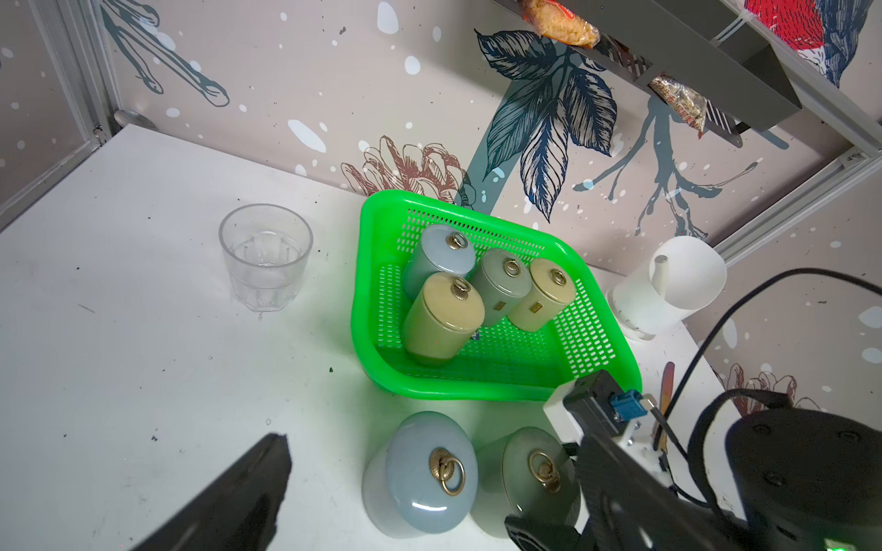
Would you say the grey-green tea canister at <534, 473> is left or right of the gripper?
right
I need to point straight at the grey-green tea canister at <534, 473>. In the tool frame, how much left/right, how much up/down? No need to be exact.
right by 8 centimeters, down by 17 centimeters
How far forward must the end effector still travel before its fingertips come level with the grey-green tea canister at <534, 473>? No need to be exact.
10 centimeters
